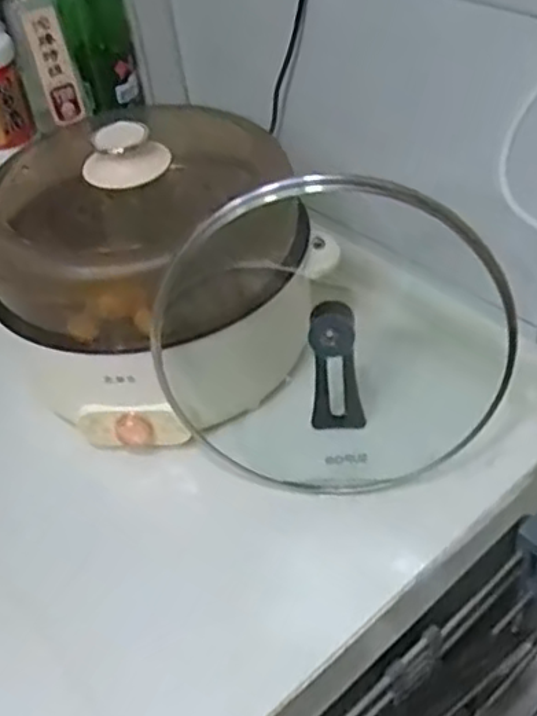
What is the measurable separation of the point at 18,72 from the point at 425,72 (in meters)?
0.488

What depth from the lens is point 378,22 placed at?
0.825 meters

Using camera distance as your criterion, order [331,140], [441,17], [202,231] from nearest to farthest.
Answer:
[202,231] → [441,17] → [331,140]

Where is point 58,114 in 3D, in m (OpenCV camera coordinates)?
(-0.268, -0.310, 0.983)

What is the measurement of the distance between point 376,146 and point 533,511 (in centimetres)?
46.0

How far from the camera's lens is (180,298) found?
713mm

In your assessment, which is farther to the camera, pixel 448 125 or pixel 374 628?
pixel 448 125

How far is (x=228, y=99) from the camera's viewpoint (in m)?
1.103

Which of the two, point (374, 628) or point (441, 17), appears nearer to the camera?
point (374, 628)

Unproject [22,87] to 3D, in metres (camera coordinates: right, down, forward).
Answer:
(-0.304, -0.335, 0.954)

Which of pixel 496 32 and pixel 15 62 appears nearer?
pixel 496 32

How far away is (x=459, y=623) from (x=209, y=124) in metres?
0.575

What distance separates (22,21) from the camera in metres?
0.909

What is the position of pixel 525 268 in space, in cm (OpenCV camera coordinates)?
(26.1, -9.1, 78.1)

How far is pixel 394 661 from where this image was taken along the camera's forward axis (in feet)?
2.121

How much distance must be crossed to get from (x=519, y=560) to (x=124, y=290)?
0.447 metres

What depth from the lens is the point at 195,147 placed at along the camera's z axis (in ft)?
2.867

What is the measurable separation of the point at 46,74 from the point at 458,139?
505 mm

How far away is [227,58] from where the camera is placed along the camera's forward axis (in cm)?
106.7

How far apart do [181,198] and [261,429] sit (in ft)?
0.924

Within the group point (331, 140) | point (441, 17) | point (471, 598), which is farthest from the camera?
point (331, 140)

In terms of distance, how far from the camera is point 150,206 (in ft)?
2.904

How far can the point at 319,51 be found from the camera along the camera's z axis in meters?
0.840
